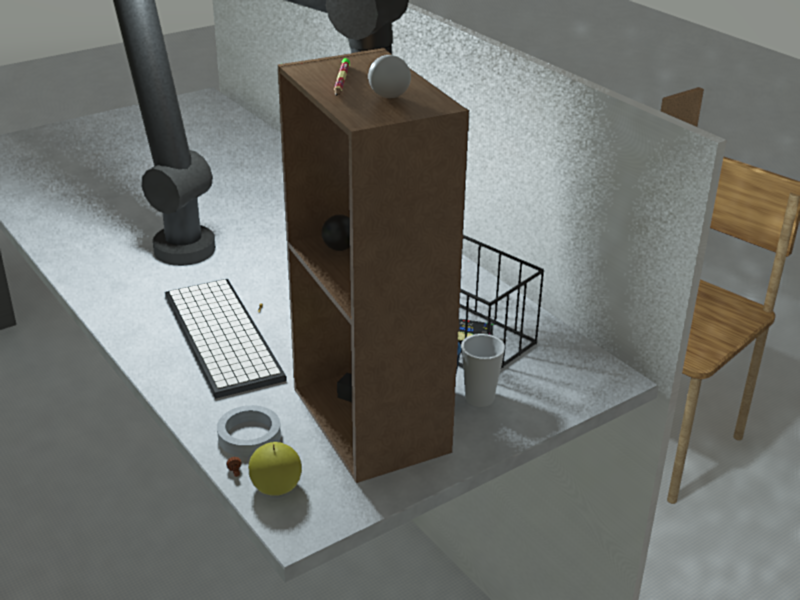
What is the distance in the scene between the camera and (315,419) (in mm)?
1770

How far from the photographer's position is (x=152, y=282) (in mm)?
2141

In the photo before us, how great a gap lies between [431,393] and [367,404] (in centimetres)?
10.8

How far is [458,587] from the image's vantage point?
269.8cm

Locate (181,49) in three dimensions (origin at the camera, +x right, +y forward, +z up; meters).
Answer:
(-1.247, 6.069, 1.430)

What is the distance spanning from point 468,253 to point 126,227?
0.751 meters

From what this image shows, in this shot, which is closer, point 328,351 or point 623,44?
point 328,351

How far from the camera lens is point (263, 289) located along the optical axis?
212.3 cm

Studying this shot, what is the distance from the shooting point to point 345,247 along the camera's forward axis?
1.638m

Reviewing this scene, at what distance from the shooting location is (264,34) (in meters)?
2.744

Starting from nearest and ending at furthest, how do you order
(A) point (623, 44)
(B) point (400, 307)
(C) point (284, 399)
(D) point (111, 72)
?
(B) point (400, 307)
(C) point (284, 399)
(D) point (111, 72)
(A) point (623, 44)

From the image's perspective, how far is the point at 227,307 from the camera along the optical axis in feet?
6.675

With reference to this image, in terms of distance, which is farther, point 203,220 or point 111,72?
point 111,72

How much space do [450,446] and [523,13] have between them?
545.9 centimetres

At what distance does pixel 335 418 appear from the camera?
1.767 meters

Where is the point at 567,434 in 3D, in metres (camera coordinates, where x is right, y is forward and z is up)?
(0.279, 1.769, -0.224)

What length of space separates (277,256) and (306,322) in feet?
1.601

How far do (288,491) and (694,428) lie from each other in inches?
77.17

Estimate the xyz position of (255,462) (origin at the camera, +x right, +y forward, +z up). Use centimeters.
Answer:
(-21.6, 159.0, -24.3)

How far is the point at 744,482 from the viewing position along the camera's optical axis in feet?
9.986

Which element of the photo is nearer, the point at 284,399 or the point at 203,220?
the point at 284,399

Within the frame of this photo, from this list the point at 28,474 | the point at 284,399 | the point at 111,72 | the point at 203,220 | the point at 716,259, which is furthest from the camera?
the point at 111,72

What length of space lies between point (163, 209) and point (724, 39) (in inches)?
198.03
